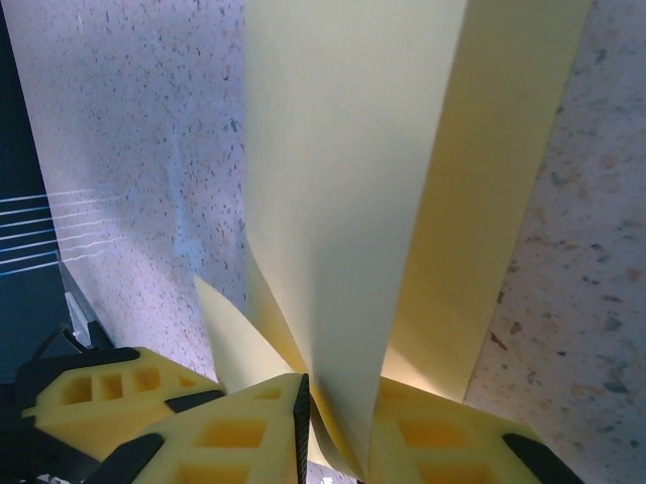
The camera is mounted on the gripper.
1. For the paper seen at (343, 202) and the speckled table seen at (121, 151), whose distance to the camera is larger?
The speckled table
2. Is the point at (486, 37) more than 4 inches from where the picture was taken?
No
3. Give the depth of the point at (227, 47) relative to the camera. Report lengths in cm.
Roughly 13.3 centimetres
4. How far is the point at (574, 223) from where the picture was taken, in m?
Roughly 0.067 metres
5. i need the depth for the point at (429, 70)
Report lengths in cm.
Roughly 7.5 centimetres
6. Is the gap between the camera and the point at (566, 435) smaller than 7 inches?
Yes
